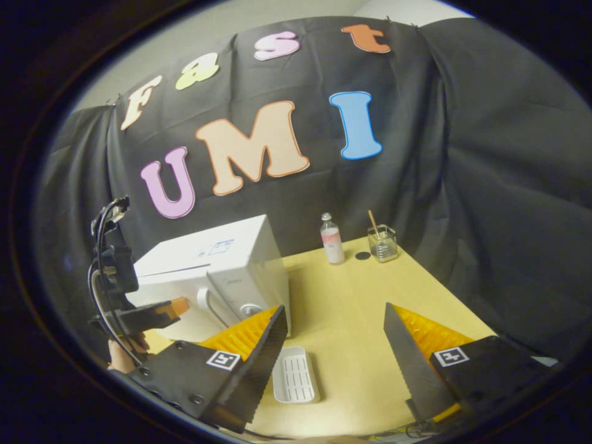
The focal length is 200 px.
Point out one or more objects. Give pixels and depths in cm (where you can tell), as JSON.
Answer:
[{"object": "bottle", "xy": [331, 238], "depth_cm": 62.0}, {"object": "table", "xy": [357, 308], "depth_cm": 42.8}, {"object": "white tray", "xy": [295, 374], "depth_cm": 27.2}, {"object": "small dark disc", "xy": [362, 254], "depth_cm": 66.0}, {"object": "glass", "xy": [383, 243]}]

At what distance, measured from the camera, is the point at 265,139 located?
2.032ft

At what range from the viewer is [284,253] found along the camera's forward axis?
784 millimetres

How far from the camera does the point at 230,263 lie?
317 mm

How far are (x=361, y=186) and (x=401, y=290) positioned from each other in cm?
43.9

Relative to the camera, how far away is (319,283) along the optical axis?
57.3 centimetres

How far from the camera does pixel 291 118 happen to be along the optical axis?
0.591 metres

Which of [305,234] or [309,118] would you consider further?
[305,234]

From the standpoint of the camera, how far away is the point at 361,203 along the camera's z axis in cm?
71.1

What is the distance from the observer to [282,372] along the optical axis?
279 mm

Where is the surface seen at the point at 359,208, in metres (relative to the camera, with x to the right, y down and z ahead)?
(0.239, -0.061, 0.718)

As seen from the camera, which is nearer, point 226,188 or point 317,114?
point 317,114

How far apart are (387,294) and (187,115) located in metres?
0.976

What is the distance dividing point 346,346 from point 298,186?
1.879 feet

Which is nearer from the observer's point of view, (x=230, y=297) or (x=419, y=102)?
(x=230, y=297)

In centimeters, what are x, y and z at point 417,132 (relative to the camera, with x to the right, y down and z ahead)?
(44.8, -40.8, 59.0)

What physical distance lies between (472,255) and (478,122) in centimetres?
70.2

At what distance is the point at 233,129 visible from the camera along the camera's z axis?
603mm
